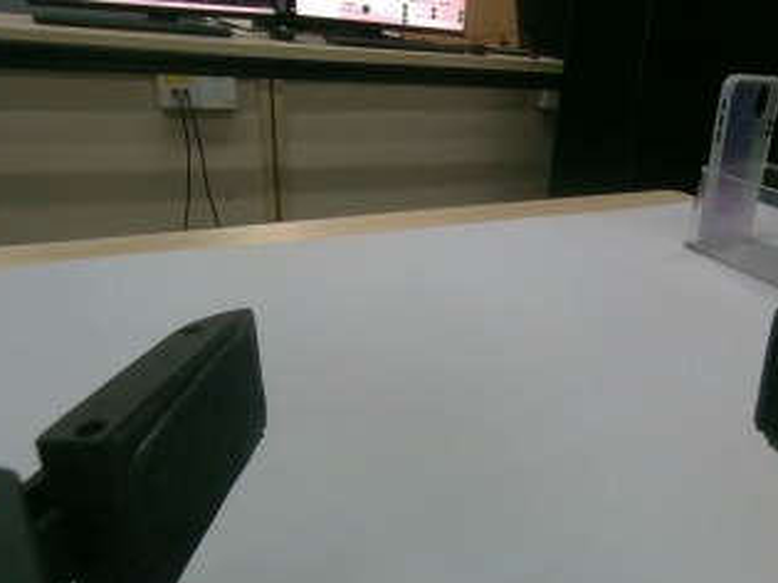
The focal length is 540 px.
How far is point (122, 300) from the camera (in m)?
0.306
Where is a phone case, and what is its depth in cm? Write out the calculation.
Pixel: (749, 92)
Edges: (719, 237), (754, 78)
Apparent size = √((754 − 719)² + (237 − 78)²) = 163 px
Real size ≈ 13.3 cm
Distance from the camera = focal length × real size ÷ apparent size = 540 × 13.3 ÷ 163 = 44.1 cm
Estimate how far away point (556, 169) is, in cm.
148.3
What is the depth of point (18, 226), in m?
1.171
